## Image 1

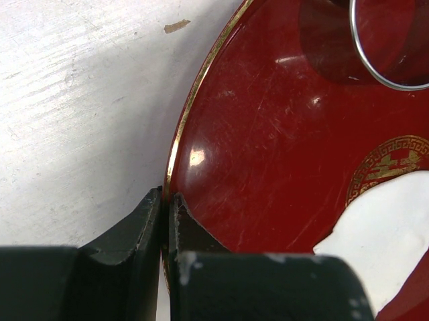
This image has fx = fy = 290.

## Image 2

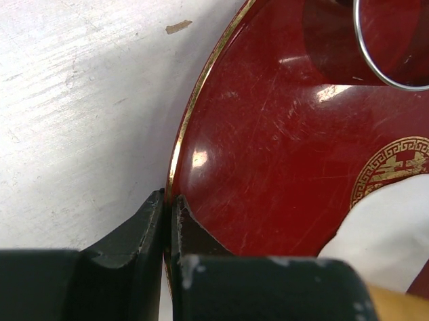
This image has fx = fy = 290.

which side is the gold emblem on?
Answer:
right
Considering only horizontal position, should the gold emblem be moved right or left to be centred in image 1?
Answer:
left
